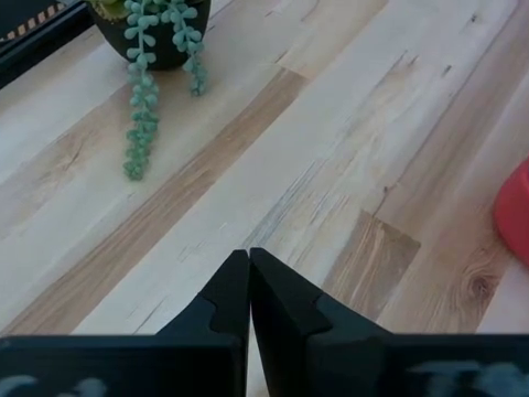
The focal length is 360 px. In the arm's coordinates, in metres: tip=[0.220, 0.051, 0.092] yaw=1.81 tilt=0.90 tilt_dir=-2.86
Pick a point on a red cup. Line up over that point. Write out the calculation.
Red cup: pixel (527, 210)
Where the gripper would land: (243, 337)
Gap right in the image ≈ 0.151 m
Gap up in the image ≈ 0.053 m
Image right, in the arm's axes = (cos(yaw), sin(yaw)) = (cos(1.81), sin(1.81)) = (-0.237, 0.972)
Image up, in the arm's axes = (-sin(yaw), cos(yaw)) = (-0.972, -0.237)
Move = gap right × image right + gap up × image up = 0.151 × (-0.237, 0.972) + 0.053 × (-0.972, -0.237) = (-0.087, 0.134) m
New position = tip + move = (0.220, 0.051) + (-0.087, 0.134) = (0.133, 0.185) m
Length of the move = √((-0.087)² + 0.134²) = 0.160 m
Lined up before moving (within 0.02 m)? 0.160 ≥ 0.02, so no
